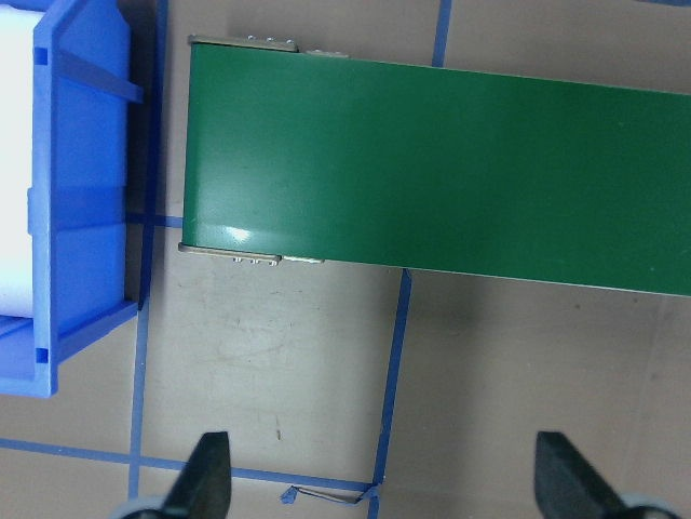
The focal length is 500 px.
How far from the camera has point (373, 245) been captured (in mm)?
388

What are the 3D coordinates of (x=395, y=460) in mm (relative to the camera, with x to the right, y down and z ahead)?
(46, 193, 488)

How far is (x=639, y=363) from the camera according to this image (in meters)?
0.472

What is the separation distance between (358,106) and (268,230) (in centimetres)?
11.6

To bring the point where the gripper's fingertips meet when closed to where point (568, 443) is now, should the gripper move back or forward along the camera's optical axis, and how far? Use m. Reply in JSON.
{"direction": "back", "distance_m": 0.025}

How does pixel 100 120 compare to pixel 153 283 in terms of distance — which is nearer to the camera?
pixel 100 120

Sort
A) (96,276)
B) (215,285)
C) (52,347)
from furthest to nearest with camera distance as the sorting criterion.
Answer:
(215,285), (96,276), (52,347)

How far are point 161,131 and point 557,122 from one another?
0.329 meters

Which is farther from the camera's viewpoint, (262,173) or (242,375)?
(242,375)

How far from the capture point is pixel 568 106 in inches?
14.68

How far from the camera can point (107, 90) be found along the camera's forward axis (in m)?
0.372

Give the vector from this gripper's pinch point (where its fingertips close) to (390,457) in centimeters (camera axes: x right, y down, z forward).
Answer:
(2.8, 13.4, 32.8)

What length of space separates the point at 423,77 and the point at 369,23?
0.317 ft

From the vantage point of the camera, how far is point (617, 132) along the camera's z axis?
37.6 centimetres

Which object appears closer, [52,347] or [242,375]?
[52,347]

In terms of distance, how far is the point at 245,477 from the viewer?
19.40 inches

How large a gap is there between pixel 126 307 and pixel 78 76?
0.655 feet

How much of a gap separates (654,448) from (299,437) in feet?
1.132

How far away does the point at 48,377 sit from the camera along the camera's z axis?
33.2 centimetres

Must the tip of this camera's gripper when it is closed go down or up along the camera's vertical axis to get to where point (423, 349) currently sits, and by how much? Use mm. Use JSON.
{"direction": "down", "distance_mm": 25}

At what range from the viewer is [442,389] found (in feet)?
1.565

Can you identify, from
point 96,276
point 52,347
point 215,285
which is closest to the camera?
point 52,347

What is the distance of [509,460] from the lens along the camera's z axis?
487 mm

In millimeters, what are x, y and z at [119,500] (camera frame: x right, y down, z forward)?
(-228, 238, 498)

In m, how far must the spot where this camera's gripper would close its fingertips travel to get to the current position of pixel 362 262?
0.235

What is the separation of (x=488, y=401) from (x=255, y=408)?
0.224 metres

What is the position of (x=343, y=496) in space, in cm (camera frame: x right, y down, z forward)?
(-0.4, 23.2, 49.5)
